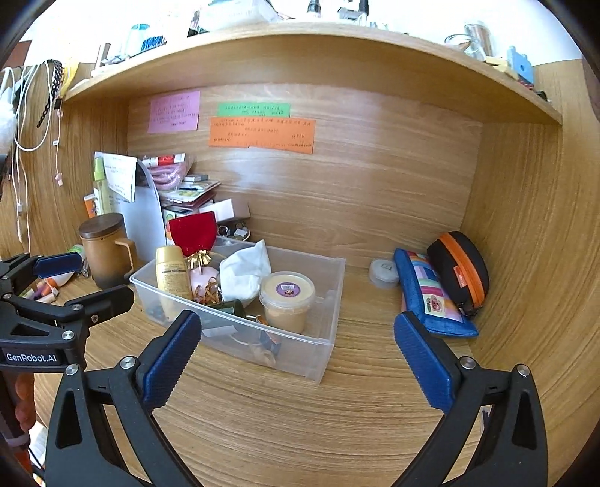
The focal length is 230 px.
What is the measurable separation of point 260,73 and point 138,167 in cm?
24.5

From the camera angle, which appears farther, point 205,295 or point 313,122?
point 313,122

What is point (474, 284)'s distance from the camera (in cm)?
25.2

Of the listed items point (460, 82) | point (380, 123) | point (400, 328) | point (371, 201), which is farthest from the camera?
point (371, 201)

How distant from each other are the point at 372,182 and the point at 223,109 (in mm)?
314

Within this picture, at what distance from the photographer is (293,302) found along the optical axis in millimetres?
255

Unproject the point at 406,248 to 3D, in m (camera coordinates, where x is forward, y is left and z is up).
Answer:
(0.425, -0.219, 0.001)

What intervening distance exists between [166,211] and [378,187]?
1.243 feet

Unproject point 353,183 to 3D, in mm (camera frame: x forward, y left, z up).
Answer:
(395, -102, 118)

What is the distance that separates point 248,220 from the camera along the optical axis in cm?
46.2

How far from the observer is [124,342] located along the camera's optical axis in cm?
22.6

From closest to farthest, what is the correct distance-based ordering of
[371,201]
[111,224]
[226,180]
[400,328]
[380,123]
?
[400,328] → [111,224] → [380,123] → [371,201] → [226,180]

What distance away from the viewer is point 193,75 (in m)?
0.275

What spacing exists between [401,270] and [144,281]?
399 millimetres

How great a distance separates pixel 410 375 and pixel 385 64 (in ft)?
1.254

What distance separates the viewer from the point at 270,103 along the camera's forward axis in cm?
35.4

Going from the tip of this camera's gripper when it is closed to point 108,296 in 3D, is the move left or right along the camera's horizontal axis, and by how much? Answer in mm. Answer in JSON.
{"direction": "left", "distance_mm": 117}

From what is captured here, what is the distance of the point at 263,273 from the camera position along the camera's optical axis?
31.8 cm

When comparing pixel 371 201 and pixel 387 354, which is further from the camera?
pixel 371 201

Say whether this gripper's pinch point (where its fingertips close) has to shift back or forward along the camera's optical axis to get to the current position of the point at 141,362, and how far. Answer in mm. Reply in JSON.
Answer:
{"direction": "back", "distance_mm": 67}

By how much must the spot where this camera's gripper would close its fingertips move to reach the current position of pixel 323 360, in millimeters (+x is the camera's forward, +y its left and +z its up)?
(76, -25, -71)

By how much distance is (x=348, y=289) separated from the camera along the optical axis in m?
0.395

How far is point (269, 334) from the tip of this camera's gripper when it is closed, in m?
0.092

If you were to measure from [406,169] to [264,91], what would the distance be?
0.290m

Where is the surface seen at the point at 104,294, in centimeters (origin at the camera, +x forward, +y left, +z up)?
(10.2, 11.6, -2.7)

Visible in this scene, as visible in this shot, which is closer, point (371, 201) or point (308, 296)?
point (308, 296)

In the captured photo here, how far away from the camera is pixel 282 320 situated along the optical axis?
25.8 centimetres
